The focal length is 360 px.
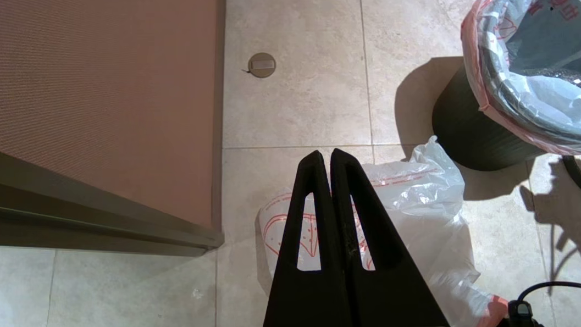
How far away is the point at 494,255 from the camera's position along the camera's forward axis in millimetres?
651

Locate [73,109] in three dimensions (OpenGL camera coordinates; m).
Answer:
(-0.130, 0.033, -0.218)

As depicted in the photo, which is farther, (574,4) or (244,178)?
(244,178)

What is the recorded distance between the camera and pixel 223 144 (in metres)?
0.722

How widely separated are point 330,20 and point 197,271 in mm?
610

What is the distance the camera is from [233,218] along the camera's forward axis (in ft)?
2.195

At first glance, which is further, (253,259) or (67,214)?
(253,259)

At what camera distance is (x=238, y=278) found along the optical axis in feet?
2.071

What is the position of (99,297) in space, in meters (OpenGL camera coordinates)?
(-0.334, -0.236, -0.618)

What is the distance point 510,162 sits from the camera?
63.2 cm

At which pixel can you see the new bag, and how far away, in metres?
(426, 212), 0.576 metres

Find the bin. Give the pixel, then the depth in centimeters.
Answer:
[471,136], 60.1 centimeters

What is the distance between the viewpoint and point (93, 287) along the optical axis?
0.624m

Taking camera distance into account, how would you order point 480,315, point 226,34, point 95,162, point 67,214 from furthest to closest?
point 226,34 > point 480,315 > point 95,162 > point 67,214

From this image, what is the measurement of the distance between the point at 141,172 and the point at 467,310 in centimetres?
47.3

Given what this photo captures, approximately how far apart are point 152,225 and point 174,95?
179 millimetres

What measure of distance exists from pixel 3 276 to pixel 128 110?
56.5 centimetres

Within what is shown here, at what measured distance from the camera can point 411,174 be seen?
0.572 meters

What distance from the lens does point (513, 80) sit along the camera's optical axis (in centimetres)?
42.7
